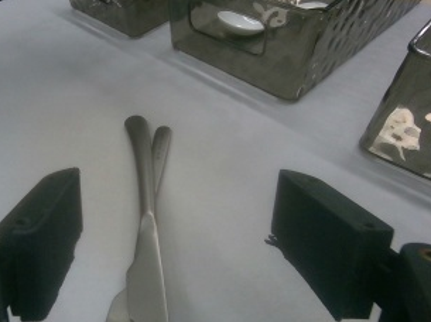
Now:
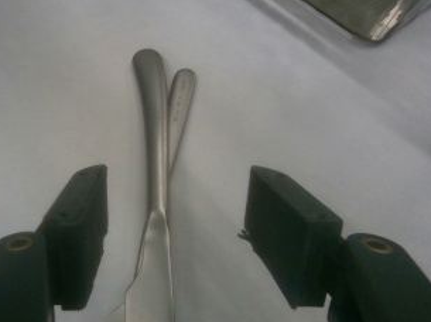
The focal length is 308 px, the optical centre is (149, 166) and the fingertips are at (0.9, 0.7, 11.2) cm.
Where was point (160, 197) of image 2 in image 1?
[149, 205]
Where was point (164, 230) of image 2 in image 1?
[153, 226]
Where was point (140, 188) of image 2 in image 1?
[134, 205]
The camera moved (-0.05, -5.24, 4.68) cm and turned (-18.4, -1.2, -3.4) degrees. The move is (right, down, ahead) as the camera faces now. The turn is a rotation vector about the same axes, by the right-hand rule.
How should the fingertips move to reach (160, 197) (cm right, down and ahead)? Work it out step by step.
In image 1: (149, 205)
Lens distortion: small
Without the rotation = (149, 205) rotated by (18.4, 1.2, 3.4) degrees = (156, 105)
Parallax in y = 105 − 197 = -92 px
Pixels from centre = 105 − 166 = -61 px
Depth = (focal length × move down − pixels from centre × move ahead) ÷ parallax = (308 × (-5.24) − (-61) × 4.68) ÷ (-92) = (-1613.92 − (-285.48)) ÷ (-92) = -1328.44 ÷ (-92) = 14.4 cm
Right of the camera = (x − centre x) × depth ÷ focal length = (160 − 149) × 14.4 ÷ 308 = 0.5 cm
Down from the camera = (y − centre y) × depth ÷ focal length = (197 − 166) × 14.4 ÷ 308 = 1.4 cm
From the fingertips = (right, down, depth) − fingertips = (0.5, 1.4, 14.4) − (0.9, 0.7, 11.2) = (-0.4, 0.7, 3.2) cm
Is that point where the fingertips would close? no
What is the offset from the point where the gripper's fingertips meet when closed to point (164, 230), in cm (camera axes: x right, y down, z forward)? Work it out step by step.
In image 1: (153, 226)
Lens distortion: small
Without the rotation = (153, 226) rotated by (18.4, 1.2, 3.4) degrees = (159, 127)
Parallax in y = 127 − 230 = -103 px
Pixels from centre = 127 − 166 = -39 px
Depth = (focal length × move down − pixels from centre × move ahead) ÷ parallax = (308 × (-5.24) − (-39) × 4.68) ÷ (-103) = (-1613.92 − (-182.52)) ÷ (-103) = -1431.4 ÷ (-103) = 13.9 cm
Right of the camera = (x − centre x) × depth ÷ focal length = (164 − 149) × 13.9 ÷ 308 = 0.7 cm
Down from the camera = (y − centre y) × depth ÷ focal length = (230 − 166) × 13.9 ÷ 308 = 2.9 cm
From the fingertips = (right, down, depth) − fingertips = (0.7, 2.9, 13.9) − (0.9, 0.7, 11.2) = (-0.2, 2.2, 2.7) cm
Is that point where the fingertips would close? no
